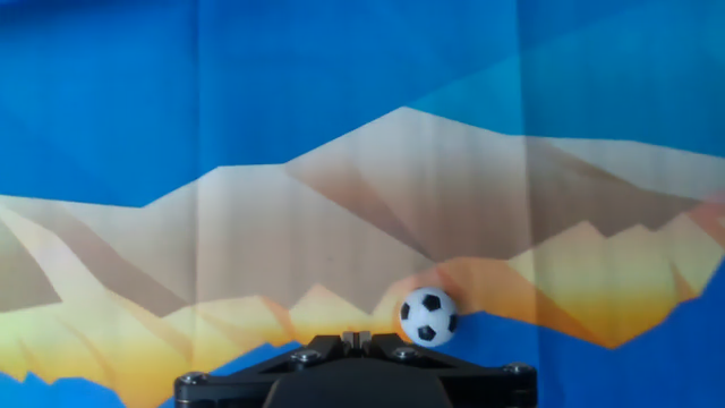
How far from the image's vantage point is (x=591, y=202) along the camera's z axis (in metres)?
0.34

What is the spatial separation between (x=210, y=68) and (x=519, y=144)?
21.2 centimetres

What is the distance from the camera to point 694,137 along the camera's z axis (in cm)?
33.9

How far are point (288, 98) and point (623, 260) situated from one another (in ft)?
0.80

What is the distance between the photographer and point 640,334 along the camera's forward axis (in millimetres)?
328

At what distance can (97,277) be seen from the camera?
331 mm

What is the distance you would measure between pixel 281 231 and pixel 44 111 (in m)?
0.18

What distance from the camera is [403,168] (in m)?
0.34

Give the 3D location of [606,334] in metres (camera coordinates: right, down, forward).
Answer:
(0.154, 0.086, 0.328)

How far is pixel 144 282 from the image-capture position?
0.33 meters

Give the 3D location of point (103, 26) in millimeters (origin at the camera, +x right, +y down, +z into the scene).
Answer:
(-176, -116, 346)

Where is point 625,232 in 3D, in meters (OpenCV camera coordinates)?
(0.169, 0.022, 0.334)

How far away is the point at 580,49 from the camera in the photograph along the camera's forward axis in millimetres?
344

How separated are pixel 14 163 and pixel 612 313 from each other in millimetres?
401

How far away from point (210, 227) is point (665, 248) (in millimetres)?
296

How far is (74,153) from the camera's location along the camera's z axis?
0.34 metres

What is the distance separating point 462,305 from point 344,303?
7.6 cm

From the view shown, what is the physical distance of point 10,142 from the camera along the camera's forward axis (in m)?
0.34
